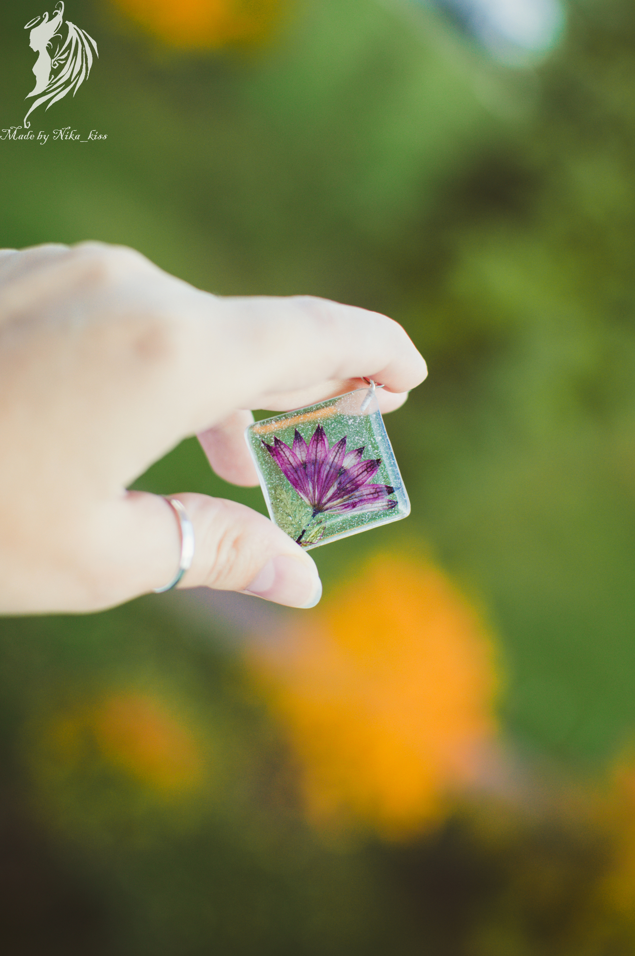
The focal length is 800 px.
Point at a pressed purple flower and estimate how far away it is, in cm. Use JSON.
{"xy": [331, 474], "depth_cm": 19.2}
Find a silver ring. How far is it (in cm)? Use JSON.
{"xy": [184, 544], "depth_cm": 15.8}
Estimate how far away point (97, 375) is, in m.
0.142
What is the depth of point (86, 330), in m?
0.145
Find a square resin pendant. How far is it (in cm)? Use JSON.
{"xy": [329, 469], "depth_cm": 19.2}
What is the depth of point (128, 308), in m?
0.147
